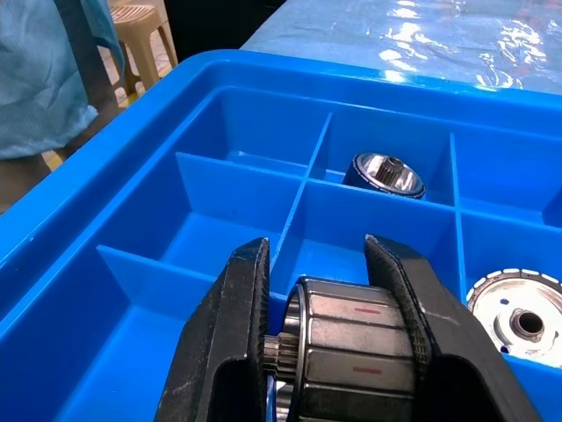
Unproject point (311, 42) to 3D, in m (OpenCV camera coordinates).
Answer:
(0.033, -0.158, 0.322)

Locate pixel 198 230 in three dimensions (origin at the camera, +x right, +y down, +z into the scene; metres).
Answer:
(-0.035, 0.009, 0.159)

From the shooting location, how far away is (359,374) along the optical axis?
0.06 m

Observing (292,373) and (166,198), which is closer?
(292,373)

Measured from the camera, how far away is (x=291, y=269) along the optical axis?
5.18 inches

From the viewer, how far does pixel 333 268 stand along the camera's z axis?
0.478ft

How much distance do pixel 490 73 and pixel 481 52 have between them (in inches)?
1.73

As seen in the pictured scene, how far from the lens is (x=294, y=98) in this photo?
16.3 centimetres

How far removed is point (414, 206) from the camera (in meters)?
0.13

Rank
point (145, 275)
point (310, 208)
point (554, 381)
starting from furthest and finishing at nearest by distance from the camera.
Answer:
point (310, 208) → point (145, 275) → point (554, 381)

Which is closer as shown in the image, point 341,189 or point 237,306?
point 237,306

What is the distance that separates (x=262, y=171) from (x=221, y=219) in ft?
0.13

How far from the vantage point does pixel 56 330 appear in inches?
4.02

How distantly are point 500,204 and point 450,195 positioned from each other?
0.05 metres

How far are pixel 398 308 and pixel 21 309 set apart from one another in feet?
0.31

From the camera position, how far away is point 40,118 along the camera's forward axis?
529mm

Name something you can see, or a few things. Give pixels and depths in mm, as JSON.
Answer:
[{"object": "clamped metal roller", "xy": [356, 347], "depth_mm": 66}]

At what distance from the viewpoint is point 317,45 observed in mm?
319
